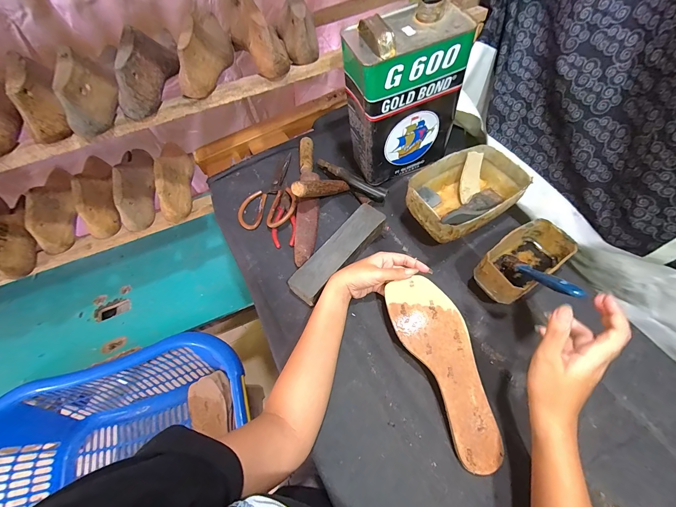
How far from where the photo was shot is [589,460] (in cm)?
36.8

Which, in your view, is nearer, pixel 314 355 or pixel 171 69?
pixel 314 355

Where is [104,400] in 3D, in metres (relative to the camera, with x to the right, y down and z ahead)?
(-0.637, 0.403, 0.802)

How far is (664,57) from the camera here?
15.53 inches

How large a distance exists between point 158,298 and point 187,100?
1.814 ft

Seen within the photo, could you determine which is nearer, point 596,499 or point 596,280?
point 596,499

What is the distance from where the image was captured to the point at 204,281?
0.813 meters

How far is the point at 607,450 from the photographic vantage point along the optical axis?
0.364 meters

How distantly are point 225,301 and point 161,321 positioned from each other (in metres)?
0.162

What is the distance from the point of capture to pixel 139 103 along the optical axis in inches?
16.27

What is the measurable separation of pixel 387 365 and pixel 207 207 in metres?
0.477

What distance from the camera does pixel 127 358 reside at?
0.709 metres

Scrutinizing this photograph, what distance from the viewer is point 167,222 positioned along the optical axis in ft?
2.018

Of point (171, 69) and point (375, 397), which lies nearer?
point (375, 397)

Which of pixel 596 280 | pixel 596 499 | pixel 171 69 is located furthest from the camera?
pixel 596 280

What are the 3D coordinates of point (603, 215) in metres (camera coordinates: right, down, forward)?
(0.470, -0.067, 0.520)

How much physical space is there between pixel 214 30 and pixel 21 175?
1.945 ft

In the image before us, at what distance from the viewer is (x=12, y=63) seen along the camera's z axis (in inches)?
15.92

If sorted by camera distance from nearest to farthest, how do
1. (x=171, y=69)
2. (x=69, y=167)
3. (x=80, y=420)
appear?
1. (x=171, y=69)
2. (x=69, y=167)
3. (x=80, y=420)

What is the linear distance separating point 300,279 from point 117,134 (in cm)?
36.6

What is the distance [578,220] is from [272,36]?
63.2cm

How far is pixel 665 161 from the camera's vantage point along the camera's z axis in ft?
1.352

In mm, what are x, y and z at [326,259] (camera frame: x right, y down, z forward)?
(-18, 10, 467)
